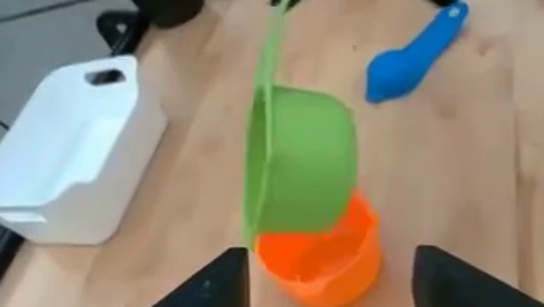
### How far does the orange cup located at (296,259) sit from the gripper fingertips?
0.278 m

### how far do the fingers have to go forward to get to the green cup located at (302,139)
0.148 m

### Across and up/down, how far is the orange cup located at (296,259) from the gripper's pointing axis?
0.002 m to the left and 0.127 m down

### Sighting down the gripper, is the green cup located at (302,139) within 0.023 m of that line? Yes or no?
Yes

